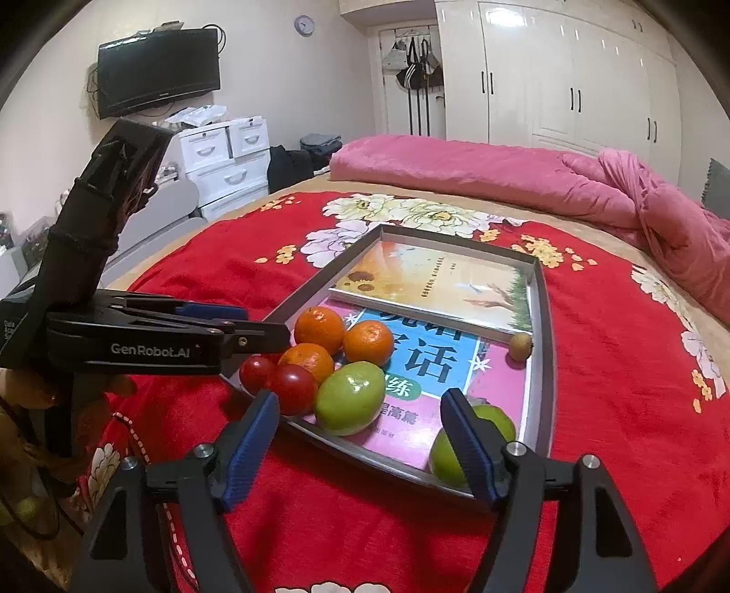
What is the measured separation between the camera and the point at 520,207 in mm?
571

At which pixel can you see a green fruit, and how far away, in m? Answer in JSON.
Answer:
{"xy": [348, 398], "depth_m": 0.158}

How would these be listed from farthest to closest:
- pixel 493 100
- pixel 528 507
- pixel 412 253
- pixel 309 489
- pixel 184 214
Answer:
pixel 493 100 > pixel 184 214 > pixel 412 253 > pixel 309 489 > pixel 528 507

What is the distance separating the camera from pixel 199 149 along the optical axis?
1018 mm

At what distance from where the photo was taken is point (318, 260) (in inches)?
13.87

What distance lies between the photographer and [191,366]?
99 mm

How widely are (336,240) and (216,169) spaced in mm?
1214

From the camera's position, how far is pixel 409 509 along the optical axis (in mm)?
134

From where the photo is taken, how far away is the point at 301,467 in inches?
6.26

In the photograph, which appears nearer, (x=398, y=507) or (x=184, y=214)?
(x=398, y=507)

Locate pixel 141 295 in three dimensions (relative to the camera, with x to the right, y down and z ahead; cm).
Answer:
(-15.1, -1.6, 14.8)

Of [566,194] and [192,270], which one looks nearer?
[192,270]

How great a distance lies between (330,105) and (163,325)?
9.528 ft

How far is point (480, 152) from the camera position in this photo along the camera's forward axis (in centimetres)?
66.4

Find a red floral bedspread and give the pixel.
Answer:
(615, 410)

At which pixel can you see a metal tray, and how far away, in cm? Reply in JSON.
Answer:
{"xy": [542, 365], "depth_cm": 18.9}

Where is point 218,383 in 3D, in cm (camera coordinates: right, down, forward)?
(-12.0, 5.3, 20.8)

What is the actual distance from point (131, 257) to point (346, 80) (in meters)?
2.702

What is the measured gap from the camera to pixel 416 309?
10.04 inches

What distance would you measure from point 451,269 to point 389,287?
0.086 metres
